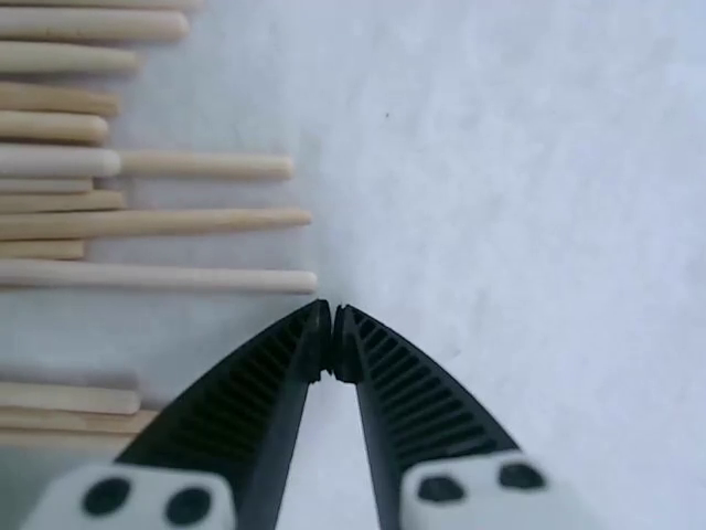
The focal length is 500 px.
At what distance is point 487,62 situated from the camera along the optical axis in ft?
0.410

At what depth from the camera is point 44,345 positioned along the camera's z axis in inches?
4.85

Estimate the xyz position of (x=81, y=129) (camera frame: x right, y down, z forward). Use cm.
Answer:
(-5.8, -2.8, 11.0)

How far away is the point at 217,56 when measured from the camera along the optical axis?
0.115 meters

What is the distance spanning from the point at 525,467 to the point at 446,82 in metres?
0.089

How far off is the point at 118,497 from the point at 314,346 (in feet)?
0.179

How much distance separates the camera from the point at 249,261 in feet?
0.412

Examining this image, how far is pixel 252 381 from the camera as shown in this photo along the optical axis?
3.94 inches

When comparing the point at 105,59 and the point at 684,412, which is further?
the point at 684,412

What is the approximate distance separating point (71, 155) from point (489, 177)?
0.099m

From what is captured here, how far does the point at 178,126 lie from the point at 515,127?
0.274ft

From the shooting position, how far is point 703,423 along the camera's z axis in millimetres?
152

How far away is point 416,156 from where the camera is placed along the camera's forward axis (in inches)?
5.00

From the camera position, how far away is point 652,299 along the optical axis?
14.3 centimetres

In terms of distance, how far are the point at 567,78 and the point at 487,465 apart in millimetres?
99

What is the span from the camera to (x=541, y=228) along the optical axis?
13.5 centimetres

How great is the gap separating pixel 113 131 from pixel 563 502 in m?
0.114

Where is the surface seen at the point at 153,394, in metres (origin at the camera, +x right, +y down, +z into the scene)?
(-0.050, 0.035, 0.129)

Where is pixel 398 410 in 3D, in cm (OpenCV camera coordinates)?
(0.9, 2.8, 9.3)
